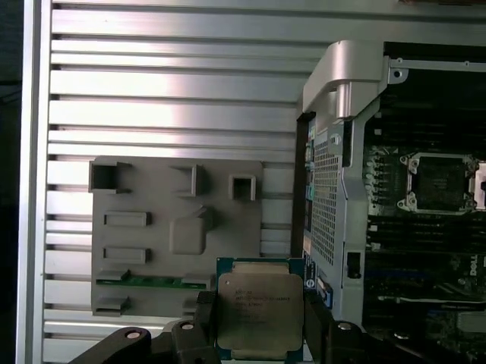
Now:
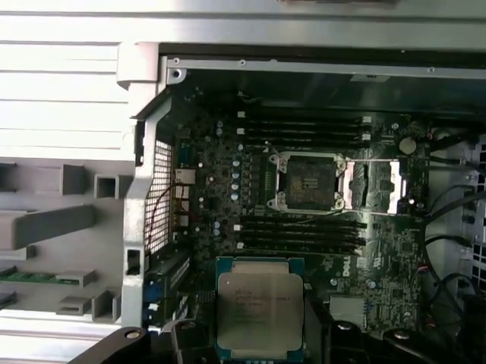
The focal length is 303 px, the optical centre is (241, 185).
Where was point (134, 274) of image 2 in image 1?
[354, 278]
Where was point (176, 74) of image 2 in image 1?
[397, 74]
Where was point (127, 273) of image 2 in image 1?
[347, 276]
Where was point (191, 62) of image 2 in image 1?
[414, 62]
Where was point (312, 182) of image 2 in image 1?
[441, 183]
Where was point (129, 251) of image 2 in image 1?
[349, 254]
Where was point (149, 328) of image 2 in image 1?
hidden
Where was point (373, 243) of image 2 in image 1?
out of view
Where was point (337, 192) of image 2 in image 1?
[466, 192]
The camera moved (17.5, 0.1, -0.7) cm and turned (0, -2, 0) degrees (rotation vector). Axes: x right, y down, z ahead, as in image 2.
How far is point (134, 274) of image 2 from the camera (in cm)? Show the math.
Match in image 1: (354, 278)
Lens distortion: small
With the camera's turn undone = (354, 278) rotated by (0, 2, 0) degrees = (366, 279)
Shift in x = 366 − 134 = 232 px
Pixels from centre = 366 − 241 = 125 px
Depth = (focal length × move right − pixels from centre × move ahead) / shift = (303 × 17.5 − 125 × (-0.7)) / 232 = (5302.5 − (-87.5)) / 232 = 5390 / 232 = 23.2 cm
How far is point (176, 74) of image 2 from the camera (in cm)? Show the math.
Match in image 1: (397, 74)
Lens distortion: small
With the camera's turn undone = (397, 74) rotated by (0, 2, 0) degrees = (411, 72)
Shift in x = 411 − 176 = 235 px
Pixels from centre = 411 − 241 = 170 px
Depth = (focal length × move right − pixels from centre × move ahead) / shift = (303 × 17.5 − 170 × (-0.7)) / 235 = (5302.5 − (-119)) / 235 = 5421.5 / 235 = 23.1 cm
